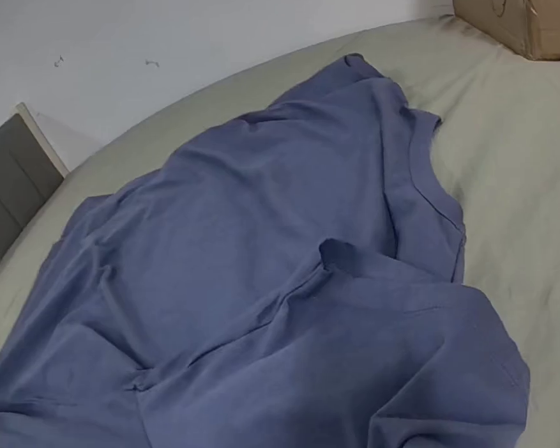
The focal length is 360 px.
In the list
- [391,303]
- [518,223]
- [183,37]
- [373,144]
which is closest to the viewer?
[391,303]

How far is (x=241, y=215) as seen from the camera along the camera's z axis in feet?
1.11

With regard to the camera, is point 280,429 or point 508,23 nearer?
point 280,429

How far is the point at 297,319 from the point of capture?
7.89 inches

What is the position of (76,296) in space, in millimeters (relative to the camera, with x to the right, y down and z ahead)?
(-240, 67, 385)

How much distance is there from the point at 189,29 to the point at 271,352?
3.836 ft

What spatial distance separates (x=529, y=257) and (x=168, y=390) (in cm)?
23.9

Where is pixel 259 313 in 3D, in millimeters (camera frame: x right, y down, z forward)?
(-14, 55, 227)

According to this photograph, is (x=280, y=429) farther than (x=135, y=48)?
No

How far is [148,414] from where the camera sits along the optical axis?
0.669 ft

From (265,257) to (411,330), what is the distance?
0.14m

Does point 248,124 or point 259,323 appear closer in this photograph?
point 259,323

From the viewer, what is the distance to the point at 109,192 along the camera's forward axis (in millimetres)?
692

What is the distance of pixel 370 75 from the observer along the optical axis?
45.7 cm

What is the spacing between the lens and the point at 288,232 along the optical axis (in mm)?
287

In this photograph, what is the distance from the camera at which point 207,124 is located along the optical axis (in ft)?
2.31

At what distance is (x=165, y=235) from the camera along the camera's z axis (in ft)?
1.25

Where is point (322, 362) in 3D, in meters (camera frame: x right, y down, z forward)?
(0.019, 0.068, 0.171)

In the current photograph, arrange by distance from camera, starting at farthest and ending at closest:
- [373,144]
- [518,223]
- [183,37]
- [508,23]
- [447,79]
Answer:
1. [183,37]
2. [508,23]
3. [447,79]
4. [373,144]
5. [518,223]

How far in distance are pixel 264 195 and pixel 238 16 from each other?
37.00 inches

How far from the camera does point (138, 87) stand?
1219mm

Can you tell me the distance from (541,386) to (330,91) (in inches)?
17.00

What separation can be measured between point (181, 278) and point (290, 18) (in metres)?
0.98
